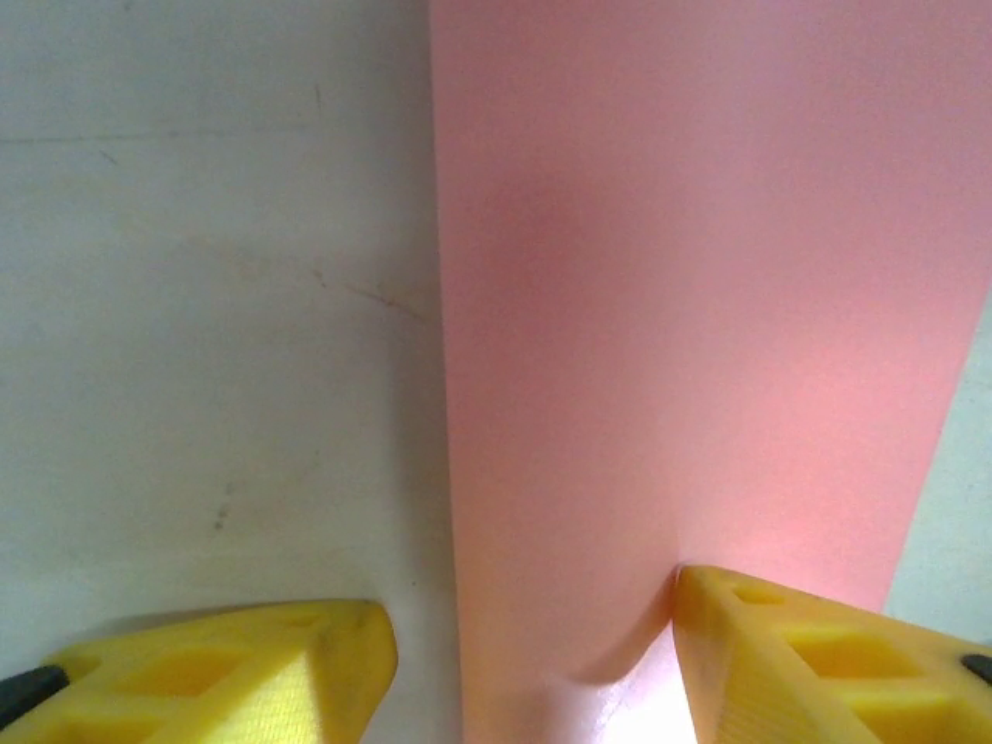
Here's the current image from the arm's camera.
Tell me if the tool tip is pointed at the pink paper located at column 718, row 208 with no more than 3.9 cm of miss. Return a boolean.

false

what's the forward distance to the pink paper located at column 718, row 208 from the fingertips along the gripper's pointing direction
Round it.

about 0.01 m

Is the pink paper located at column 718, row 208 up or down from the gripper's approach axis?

up

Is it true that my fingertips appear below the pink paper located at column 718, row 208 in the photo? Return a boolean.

true

